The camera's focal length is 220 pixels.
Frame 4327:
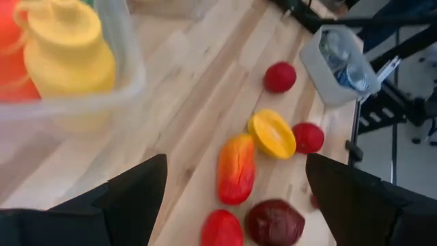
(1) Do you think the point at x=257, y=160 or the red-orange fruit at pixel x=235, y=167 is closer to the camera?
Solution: The red-orange fruit at pixel x=235, y=167 sits closer.
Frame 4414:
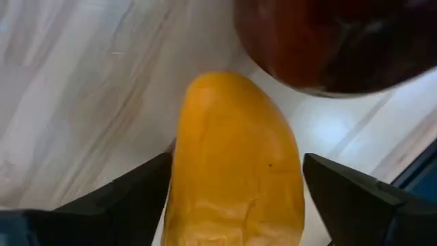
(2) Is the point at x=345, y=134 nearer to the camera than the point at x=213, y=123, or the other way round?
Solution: The point at x=213, y=123 is nearer the lens.
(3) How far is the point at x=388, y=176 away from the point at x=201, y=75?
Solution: Straight line: 14.8 cm.
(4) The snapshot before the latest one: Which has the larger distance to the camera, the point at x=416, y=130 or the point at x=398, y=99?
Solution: The point at x=416, y=130 is farther.
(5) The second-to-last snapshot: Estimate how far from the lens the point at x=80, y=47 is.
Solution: The camera is 16.7 cm from the point at x=80, y=47.
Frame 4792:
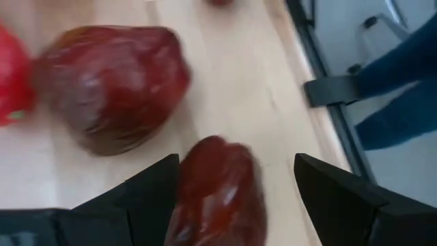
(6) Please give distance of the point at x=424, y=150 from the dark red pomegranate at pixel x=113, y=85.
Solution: 149.2 cm or so.
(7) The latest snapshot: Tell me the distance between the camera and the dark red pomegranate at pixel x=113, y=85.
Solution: 11.5 cm from the camera.
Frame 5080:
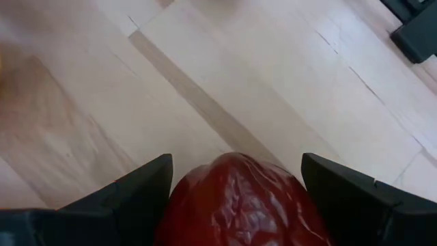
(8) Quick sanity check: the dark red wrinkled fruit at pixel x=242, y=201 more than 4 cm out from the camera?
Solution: yes
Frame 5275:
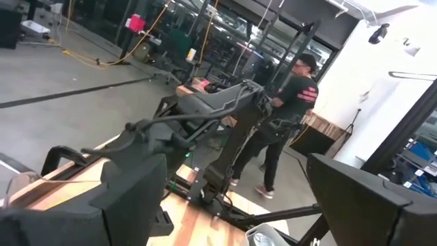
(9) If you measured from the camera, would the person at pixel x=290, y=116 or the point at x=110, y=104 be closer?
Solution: The person at pixel x=290, y=116 is closest.
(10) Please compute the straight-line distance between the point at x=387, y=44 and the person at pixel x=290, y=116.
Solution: approx 332.5 cm
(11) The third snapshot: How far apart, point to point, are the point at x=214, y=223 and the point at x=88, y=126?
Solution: Just about 8.3 cm.
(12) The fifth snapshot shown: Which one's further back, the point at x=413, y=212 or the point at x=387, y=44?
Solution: My answer is the point at x=387, y=44.
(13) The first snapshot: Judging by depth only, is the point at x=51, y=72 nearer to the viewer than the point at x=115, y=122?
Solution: yes
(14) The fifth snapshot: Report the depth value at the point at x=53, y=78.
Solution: Around 263.6 cm.
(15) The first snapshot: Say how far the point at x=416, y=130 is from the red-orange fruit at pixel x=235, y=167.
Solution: Best guess: 304.6 cm.
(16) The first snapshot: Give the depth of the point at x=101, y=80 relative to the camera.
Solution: That's 20.7 cm.
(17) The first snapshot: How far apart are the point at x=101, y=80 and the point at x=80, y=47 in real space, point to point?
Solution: Roughly 4.4 cm in a straight line.
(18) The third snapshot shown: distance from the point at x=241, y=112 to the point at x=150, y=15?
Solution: Approximately 12.6 cm.
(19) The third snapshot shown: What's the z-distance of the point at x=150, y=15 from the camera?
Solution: Looks like 20.7 cm.
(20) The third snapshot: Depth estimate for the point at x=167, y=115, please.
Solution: The depth is 13.7 cm.
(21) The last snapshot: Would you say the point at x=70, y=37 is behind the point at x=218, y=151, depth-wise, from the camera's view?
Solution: yes
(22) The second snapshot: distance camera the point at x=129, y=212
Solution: 6.7 cm.
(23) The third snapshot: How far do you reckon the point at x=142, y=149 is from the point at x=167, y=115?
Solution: That's roughly 5.4 cm.
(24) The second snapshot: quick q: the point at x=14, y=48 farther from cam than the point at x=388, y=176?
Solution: no
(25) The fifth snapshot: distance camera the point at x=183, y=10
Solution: About 400.5 cm from the camera.
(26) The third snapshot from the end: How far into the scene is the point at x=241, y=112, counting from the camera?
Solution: Roughly 19.9 cm from the viewpoint.
